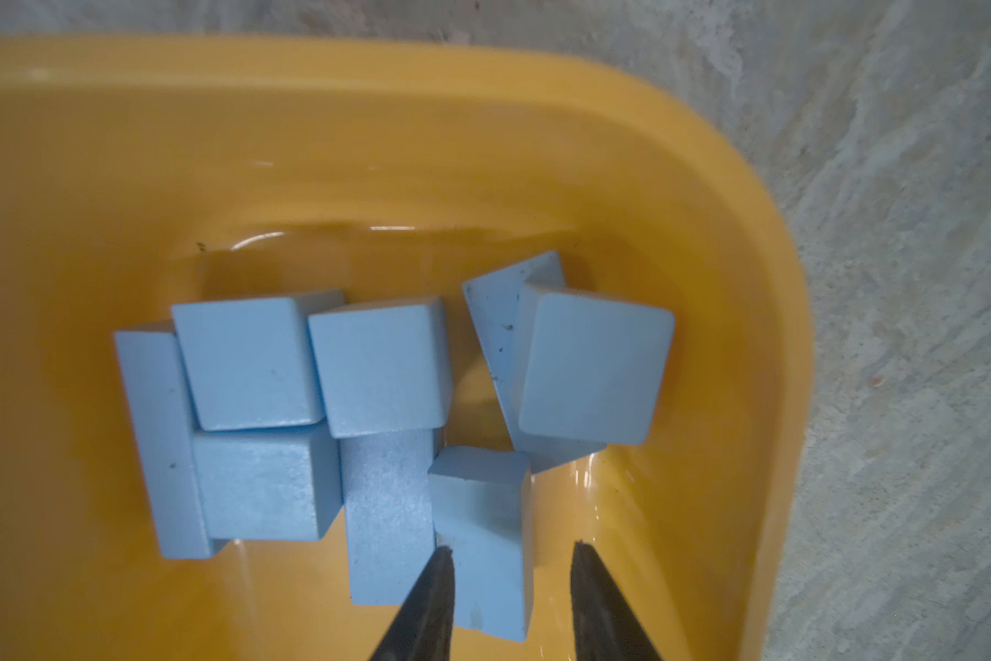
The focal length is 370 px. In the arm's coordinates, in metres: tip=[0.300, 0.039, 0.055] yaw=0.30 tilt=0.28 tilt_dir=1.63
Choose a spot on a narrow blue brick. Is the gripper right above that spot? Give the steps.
Narrow blue brick: pixel (148, 350)
Where the gripper would land: (514, 532)
Error right in the image ≈ -0.089 m
Error up in the image ≈ 0.050 m
Image right, in the arm's axes = (cos(yaw), sin(yaw)) = (cos(0.30), sin(0.30)) = (0.955, 0.296)
Image up, in the arm's axes = (-sin(yaw), cos(yaw)) = (-0.296, 0.955)
Move = error right · image right + error up · image up = -0.089 · (0.955, 0.296) + 0.050 · (-0.296, 0.955) = (-0.100, 0.021) m
New position = tip + move = (0.300, 0.039) + (-0.100, 0.021) = (0.200, 0.060) m
Length of the move = √((-0.100)² + 0.021²) = 0.102 m
Lined up (within 0.02 m)? 0.102 ≥ 0.02, so no
